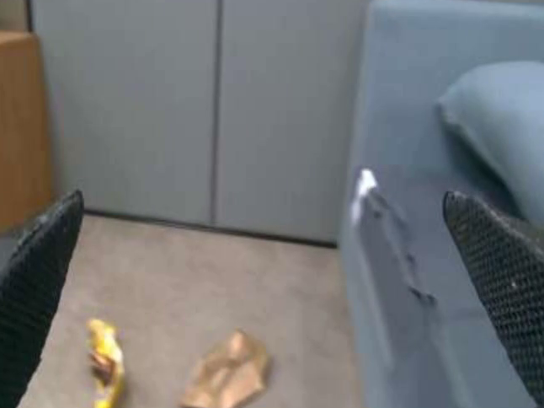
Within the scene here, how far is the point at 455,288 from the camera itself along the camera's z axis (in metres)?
0.51

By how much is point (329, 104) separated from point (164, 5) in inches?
20.13

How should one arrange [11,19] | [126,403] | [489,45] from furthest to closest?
1. [11,19]
2. [489,45]
3. [126,403]

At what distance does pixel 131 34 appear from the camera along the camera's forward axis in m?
1.15

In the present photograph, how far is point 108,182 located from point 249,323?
0.64 m

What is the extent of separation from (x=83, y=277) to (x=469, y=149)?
97.7 centimetres

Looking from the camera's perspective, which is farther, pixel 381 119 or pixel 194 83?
pixel 194 83

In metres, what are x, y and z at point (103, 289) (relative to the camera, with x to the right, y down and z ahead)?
(-0.424, 0.161, 0.989)

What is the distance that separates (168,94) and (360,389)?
79.7 cm

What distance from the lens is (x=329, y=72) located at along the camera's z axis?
45.50 inches

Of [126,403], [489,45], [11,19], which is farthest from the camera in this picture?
[11,19]

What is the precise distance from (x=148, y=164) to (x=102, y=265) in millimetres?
305

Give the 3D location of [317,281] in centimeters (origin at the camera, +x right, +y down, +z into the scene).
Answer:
(12.0, 15.9, 113.7)

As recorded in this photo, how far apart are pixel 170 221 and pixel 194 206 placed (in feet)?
0.30

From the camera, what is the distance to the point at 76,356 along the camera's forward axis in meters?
0.81

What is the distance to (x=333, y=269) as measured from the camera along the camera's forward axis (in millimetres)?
1194

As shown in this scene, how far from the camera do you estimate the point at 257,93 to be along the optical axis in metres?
1.19

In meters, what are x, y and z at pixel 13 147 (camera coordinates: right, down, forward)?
(-0.723, -0.118, 1.071)

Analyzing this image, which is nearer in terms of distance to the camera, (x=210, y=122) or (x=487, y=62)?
(x=487, y=62)

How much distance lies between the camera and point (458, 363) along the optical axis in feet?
1.42

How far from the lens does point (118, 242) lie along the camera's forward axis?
3.824 ft

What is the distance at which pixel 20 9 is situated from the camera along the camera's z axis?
3.730 ft

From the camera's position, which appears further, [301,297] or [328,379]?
[301,297]
